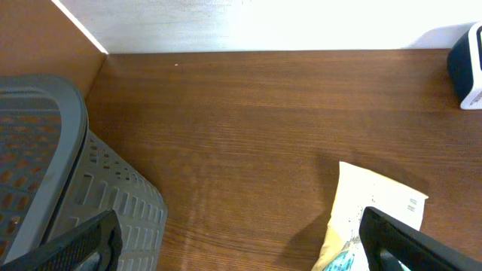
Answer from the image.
### How long is a straight line from the fingertips to the grey perforated plastic basket @ (45, 151) in cm?
38.1 cm

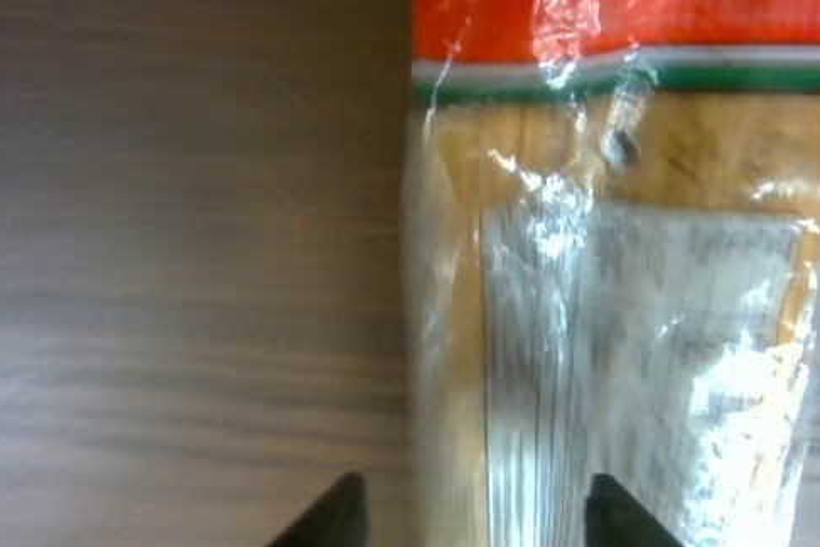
### How long is a straight line from the fingertips to the pasta packet in cm?
5.4 cm

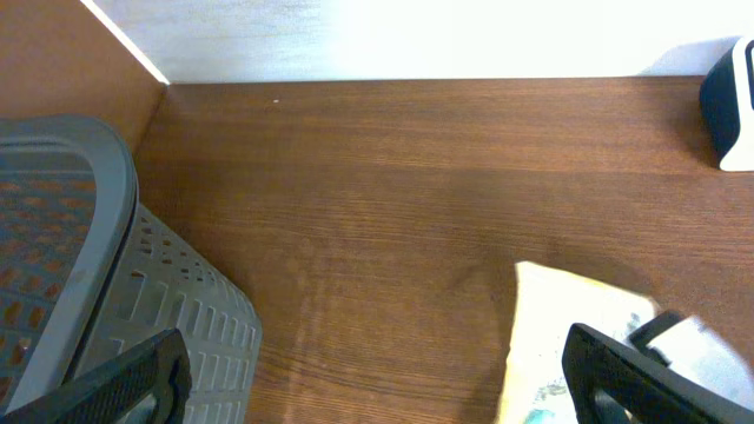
### How long is a straight line from the fingertips to the grey perforated basket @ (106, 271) in cm?
14.8 cm

